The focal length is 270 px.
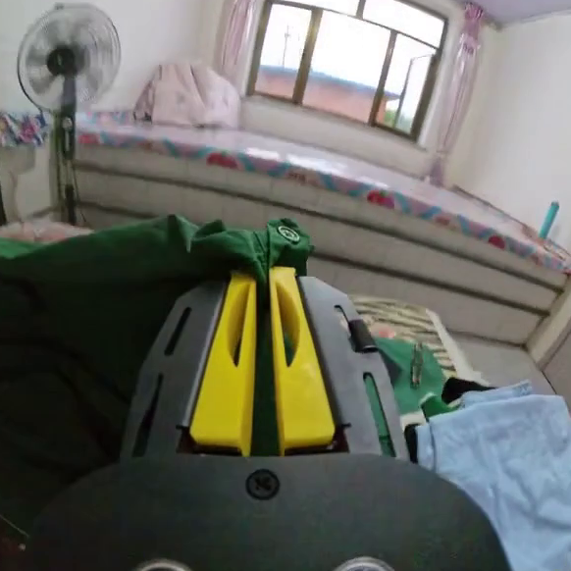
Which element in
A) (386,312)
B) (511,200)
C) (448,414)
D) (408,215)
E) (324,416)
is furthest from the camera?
(511,200)

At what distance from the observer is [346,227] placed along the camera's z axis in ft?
4.814

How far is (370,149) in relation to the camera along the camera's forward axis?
10.496 ft

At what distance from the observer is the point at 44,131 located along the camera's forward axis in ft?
3.288

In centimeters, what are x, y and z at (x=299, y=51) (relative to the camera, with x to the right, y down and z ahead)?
(21.5, -283.3, 261.9)

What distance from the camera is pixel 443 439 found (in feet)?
1.353

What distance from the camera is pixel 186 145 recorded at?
1250mm

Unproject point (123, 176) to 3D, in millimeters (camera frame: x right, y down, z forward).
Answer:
(-928, -624, 1330)

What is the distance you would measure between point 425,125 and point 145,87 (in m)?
3.362

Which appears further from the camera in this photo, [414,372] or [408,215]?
[408,215]

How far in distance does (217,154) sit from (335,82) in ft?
8.654

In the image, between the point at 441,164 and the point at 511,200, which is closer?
the point at 511,200

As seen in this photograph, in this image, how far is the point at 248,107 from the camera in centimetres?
293.5

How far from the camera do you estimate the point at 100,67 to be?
30.45 inches

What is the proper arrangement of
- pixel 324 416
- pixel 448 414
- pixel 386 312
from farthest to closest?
pixel 386 312 → pixel 448 414 → pixel 324 416

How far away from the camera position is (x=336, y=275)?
5.314 feet

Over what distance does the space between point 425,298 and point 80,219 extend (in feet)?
7.538

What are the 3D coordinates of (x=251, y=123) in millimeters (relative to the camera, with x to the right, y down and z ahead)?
(-401, -2001, 3023)

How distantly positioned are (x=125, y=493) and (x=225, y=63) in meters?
3.617

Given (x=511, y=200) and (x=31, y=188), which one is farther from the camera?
(x=511, y=200)

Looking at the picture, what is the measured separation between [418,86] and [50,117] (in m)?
3.908

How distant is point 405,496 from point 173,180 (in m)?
1.573

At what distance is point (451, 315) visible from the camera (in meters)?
1.730
